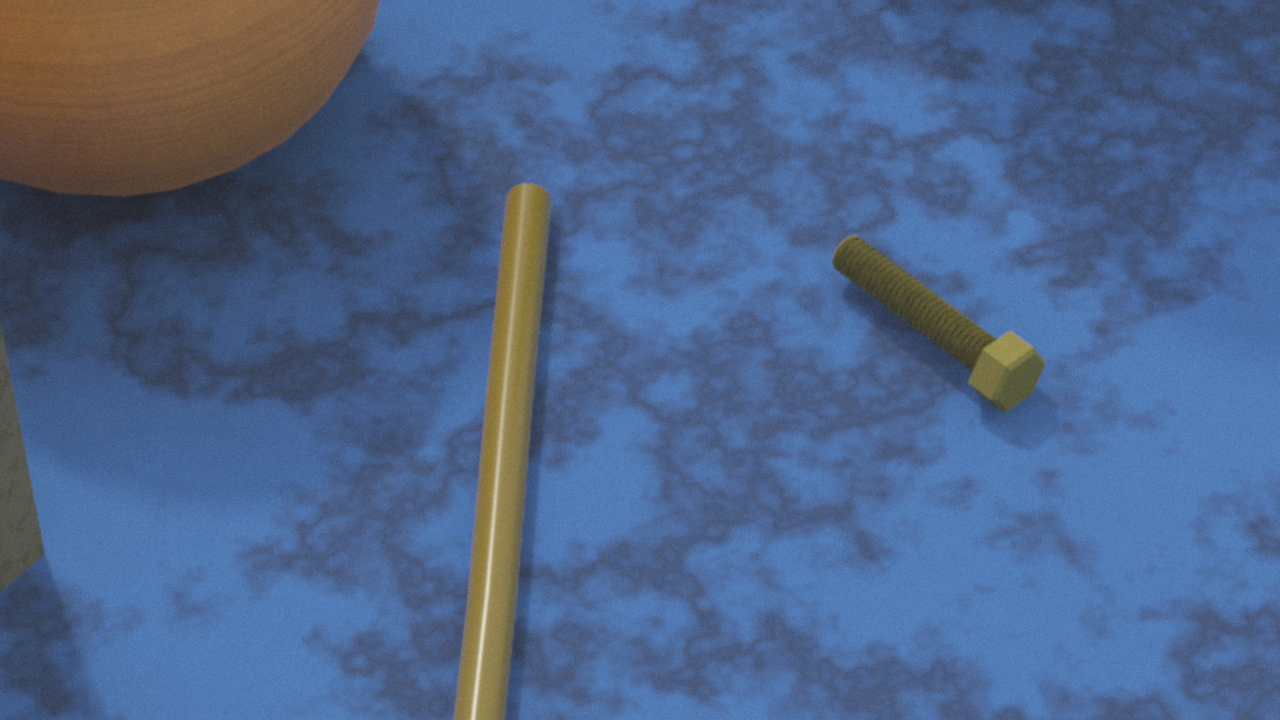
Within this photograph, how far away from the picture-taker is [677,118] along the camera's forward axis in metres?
0.628

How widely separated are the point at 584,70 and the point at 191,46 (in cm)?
8.2

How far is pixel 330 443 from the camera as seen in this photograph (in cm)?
58.4

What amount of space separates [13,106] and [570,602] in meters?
0.104

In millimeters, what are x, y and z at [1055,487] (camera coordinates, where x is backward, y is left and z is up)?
(-575, -57, -18)

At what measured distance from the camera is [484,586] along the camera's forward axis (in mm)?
556

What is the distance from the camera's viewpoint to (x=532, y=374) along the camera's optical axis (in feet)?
1.921

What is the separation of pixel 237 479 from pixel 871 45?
0.414 feet

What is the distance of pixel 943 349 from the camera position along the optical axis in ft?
1.930

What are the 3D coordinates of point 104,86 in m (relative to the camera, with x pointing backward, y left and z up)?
(-0.574, 0.073, 0.038)

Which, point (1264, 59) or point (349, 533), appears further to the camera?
point (1264, 59)

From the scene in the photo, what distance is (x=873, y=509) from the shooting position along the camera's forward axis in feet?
1.879

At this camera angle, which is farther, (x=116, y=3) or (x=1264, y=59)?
(x=1264, y=59)

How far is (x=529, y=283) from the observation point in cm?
59.6

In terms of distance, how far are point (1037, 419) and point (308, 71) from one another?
113mm

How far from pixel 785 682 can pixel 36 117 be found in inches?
5.14

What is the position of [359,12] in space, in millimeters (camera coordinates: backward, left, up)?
(-594, 40, 49)

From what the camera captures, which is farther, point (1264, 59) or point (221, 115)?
point (1264, 59)

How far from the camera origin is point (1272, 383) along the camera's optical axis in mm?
587

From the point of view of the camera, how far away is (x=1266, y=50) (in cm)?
63.5

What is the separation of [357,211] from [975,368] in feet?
0.320
